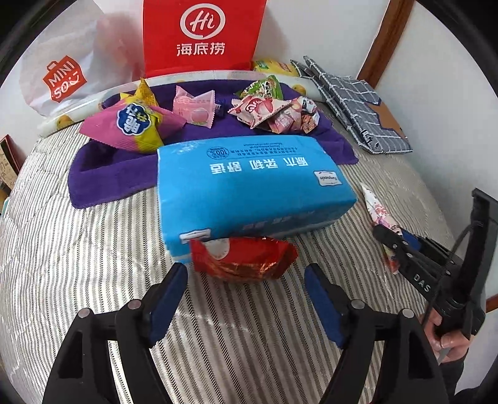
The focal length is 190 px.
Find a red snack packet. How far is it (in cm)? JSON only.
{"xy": [242, 260], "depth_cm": 11.4}
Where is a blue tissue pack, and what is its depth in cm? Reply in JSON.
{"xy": [275, 185], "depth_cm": 13.0}
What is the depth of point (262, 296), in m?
0.145
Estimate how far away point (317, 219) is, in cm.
15.1
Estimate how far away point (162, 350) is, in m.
0.109
